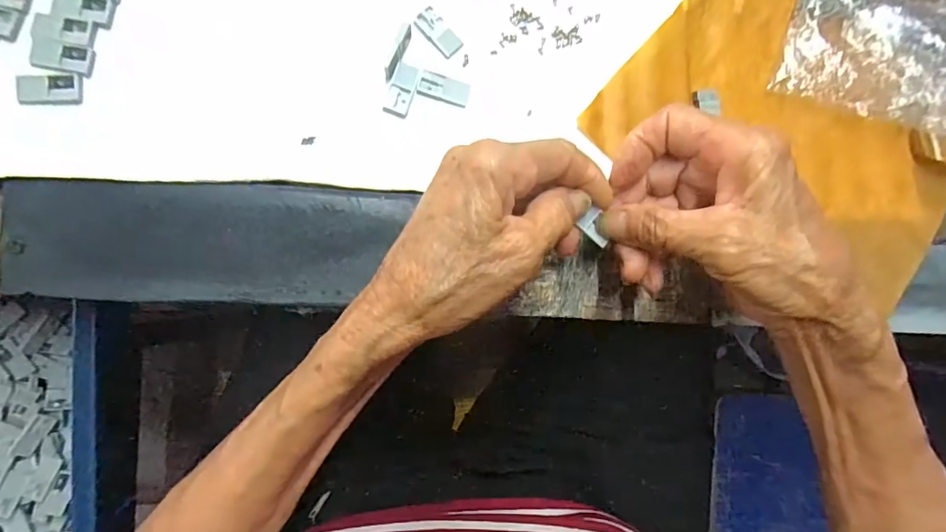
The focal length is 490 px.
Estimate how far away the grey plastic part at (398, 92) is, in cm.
26.1
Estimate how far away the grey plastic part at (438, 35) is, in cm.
26.6
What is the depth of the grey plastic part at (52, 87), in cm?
23.9
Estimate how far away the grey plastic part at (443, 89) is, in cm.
26.4
